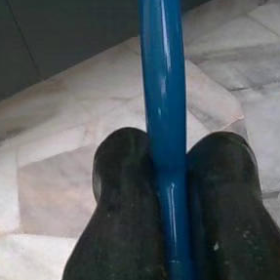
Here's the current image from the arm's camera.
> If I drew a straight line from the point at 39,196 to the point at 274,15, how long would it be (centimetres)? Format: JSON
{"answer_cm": 87}
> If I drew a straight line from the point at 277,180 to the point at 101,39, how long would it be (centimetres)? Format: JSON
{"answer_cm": 50}
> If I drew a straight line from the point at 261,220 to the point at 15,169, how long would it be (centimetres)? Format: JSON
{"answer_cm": 98}
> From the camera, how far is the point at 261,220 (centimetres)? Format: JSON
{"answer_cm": 7}
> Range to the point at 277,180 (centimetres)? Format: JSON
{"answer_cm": 86}
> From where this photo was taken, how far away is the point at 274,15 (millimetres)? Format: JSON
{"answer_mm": 1193}
